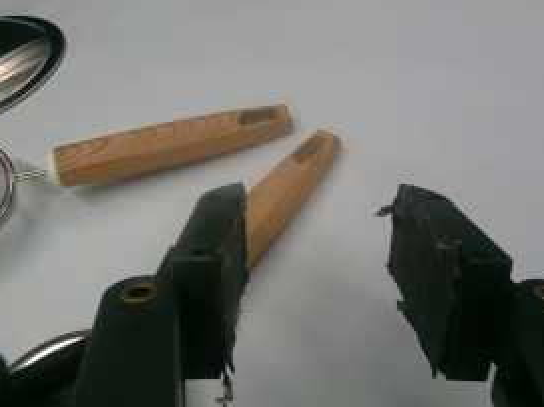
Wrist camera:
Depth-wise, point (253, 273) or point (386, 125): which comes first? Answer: Point (253, 273)
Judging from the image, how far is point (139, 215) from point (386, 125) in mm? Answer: Approximately 137 millimeters
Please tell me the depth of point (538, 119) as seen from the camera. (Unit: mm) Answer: Approximately 225 millimeters
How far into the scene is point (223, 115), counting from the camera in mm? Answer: Approximately 225 millimeters
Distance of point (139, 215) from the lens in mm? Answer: Approximately 213 millimeters
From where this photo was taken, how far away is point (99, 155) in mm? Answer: Approximately 206 millimeters
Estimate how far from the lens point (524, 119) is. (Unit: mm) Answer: Approximately 226 millimeters
